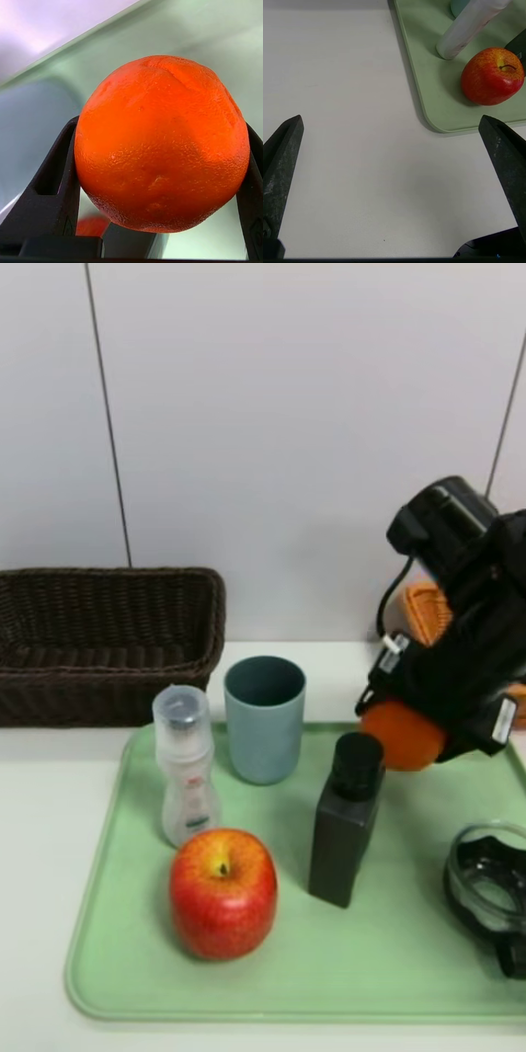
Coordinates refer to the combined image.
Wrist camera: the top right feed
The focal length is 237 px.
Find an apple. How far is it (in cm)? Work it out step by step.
Pixel: (492, 76)
Edge pixels: (474, 55), (508, 98)
Apparent size = √((508 − 474)² + (98 − 55)²) = 55 px
Real size ≈ 7.4 cm
Distance from the camera = focal length × real size / apparent size = 237 × 7.4 / 55 = 31.9 cm
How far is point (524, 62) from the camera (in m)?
0.361
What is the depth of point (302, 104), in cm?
30.9
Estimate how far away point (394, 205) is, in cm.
29.5
